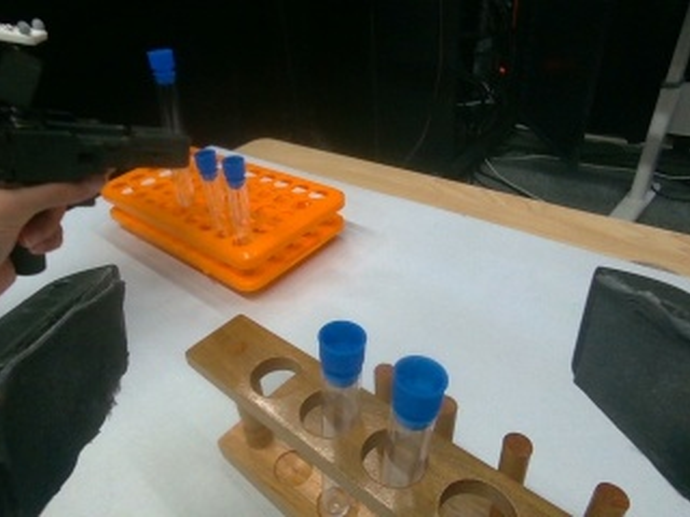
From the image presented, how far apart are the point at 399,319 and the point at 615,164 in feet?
6.079

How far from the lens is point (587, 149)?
1.989 metres

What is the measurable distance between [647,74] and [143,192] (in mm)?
1993

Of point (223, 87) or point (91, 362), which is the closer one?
point (91, 362)

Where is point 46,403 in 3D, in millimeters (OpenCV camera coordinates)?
(-41, 20, 61)

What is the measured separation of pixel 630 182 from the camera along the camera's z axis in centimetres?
174.9

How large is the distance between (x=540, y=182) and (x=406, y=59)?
27.59 inches

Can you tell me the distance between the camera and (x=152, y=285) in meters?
0.402

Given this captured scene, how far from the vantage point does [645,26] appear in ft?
5.745

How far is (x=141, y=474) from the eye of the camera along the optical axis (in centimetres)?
25.4

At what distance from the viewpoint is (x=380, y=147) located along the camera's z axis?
1703mm

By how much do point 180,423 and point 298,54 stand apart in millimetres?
1507

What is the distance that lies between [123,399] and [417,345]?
200mm

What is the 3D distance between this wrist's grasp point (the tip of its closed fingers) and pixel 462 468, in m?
0.088

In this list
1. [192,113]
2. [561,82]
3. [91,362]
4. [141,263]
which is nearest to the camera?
[91,362]

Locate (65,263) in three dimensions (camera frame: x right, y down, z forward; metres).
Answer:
(-0.278, 0.005, 0.440)

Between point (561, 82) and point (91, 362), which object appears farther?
point (561, 82)

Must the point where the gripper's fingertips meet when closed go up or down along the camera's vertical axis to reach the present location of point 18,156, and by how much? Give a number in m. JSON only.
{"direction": "up", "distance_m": 0.069}

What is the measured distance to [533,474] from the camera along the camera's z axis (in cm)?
24.6

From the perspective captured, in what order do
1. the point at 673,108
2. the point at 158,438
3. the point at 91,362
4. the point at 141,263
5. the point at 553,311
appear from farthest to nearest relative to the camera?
the point at 673,108
the point at 141,263
the point at 553,311
the point at 158,438
the point at 91,362

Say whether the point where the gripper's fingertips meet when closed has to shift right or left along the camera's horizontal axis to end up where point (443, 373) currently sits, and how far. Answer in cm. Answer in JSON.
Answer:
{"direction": "right", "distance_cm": 3.1}

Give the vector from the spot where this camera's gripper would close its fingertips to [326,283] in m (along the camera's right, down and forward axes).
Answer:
(-0.014, 0.012, 0.274)

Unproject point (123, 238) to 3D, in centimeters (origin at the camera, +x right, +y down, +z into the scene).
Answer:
(-23.3, -2.2, 47.4)

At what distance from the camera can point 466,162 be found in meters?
1.817

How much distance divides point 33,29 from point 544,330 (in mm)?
372

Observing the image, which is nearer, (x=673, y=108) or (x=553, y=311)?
(x=553, y=311)

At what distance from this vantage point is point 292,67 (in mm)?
1567
